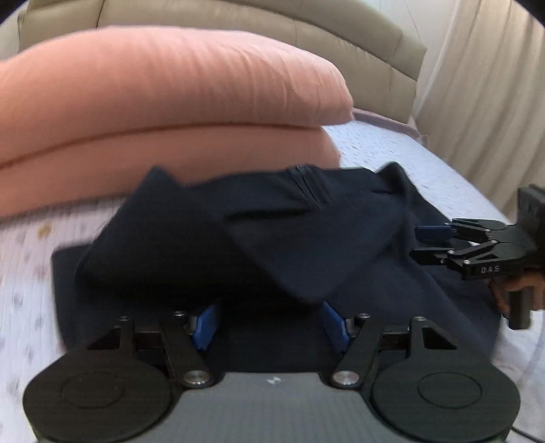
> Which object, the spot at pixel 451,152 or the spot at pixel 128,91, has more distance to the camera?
the spot at pixel 451,152
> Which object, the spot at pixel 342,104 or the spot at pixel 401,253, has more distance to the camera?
the spot at pixel 342,104
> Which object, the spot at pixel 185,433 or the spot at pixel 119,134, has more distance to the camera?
the spot at pixel 119,134
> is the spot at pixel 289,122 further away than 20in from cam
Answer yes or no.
no
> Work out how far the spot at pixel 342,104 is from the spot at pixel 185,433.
17in
